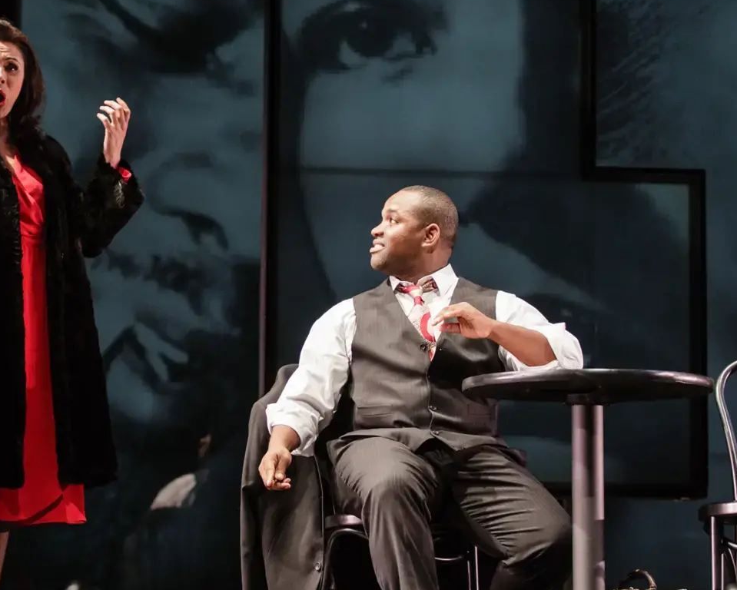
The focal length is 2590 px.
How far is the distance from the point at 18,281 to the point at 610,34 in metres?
2.94

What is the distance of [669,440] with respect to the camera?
28.1 feet

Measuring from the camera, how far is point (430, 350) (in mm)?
6825

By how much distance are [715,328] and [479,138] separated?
1020mm

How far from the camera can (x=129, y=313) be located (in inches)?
333

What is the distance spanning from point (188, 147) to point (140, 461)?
106 centimetres

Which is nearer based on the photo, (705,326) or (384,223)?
(384,223)

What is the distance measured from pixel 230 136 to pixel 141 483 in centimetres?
120

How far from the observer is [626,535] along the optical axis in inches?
333

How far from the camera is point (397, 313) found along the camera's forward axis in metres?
6.99

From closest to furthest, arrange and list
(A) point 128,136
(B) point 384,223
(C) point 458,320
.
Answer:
(C) point 458,320
(B) point 384,223
(A) point 128,136

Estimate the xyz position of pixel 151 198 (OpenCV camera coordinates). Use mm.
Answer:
(-718, -319, 8544)

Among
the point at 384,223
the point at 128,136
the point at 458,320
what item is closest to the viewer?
the point at 458,320

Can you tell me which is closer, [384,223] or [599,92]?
[384,223]

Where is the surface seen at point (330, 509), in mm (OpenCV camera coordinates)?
(-101, 563, 6778)

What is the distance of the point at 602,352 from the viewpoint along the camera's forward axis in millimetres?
8591

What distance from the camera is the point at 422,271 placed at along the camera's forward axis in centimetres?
723

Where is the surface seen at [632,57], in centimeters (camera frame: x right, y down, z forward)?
(90, -81, 884)

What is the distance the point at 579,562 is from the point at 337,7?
3682 mm

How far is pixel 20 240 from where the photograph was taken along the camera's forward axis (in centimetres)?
667

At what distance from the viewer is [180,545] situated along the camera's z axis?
27.1ft

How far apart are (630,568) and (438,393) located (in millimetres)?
1894

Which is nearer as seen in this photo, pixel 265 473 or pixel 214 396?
pixel 265 473
